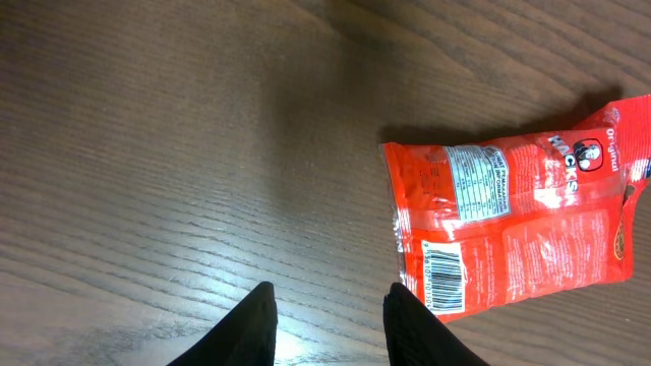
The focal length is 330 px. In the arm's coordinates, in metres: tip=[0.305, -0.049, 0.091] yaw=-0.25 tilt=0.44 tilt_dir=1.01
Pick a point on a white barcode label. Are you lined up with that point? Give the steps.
White barcode label: at (444, 269)
Where the gripper would land: (301, 233)
Offset right in the image: about 0.078 m
Offset up in the image: about -0.017 m
Image right, in the arm's axes = (cos(yaw), sin(yaw)) = (cos(-0.25), sin(-0.25)) = (0.969, -0.247)
Image up, in the arm's axes = (-sin(yaw), cos(yaw)) = (0.247, 0.969)
Move = offset right * image right + offset up * image up = 0.078 * (0.969, -0.247) + (-0.017) * (0.247, 0.969) = (0.071, -0.036) m
New position = tip + move = (0.305, -0.049) + (0.071, -0.036) = (0.376, -0.085) m
Distance to move = sqrt(0.071^2 + (-0.036)^2) = 0.080 m
Lined up (within 0.02 m)? 0.080 >= 0.02, so no
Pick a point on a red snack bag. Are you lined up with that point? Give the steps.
Red snack bag: at (516, 203)
Where the gripper would land: (301, 233)
Offset right in the image: about 0.115 m
Offset up in the image: about 0.020 m
Image right, in the arm's axes = (cos(yaw), sin(yaw)) = (cos(-0.25), sin(-0.25)) = (0.969, -0.247)
Image up, in the arm's axes = (-sin(yaw), cos(yaw)) = (0.247, 0.969)
Move = offset right * image right + offset up * image up = 0.115 * (0.969, -0.247) + 0.020 * (0.247, 0.969) = (0.116, -0.009) m
New position = tip + move = (0.305, -0.049) + (0.116, -0.009) = (0.421, -0.058) m
Distance to move = sqrt(0.116^2 + (-0.009)^2) = 0.116 m
Lined up (within 0.02 m)? 0.116 >= 0.02, so no
